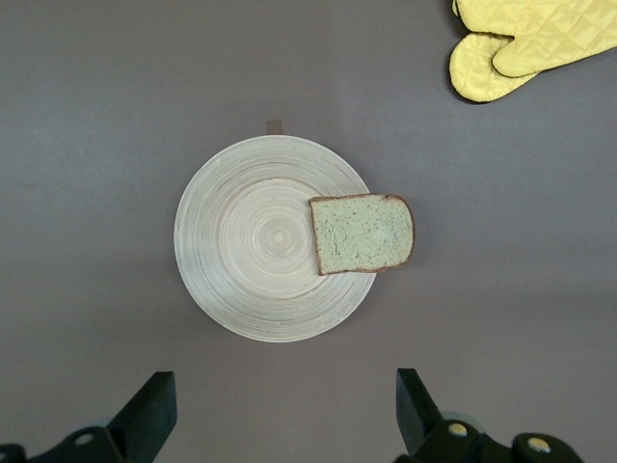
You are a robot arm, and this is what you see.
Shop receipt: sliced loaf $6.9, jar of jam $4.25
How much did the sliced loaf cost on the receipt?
$6.9
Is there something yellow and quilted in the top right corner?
Yes, there is
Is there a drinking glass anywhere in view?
No, there is no drinking glass in view.
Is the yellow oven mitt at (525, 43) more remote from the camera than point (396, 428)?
No
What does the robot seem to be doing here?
It seems to be placing food on a plate or picking it up from there.
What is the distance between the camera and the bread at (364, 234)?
526 mm
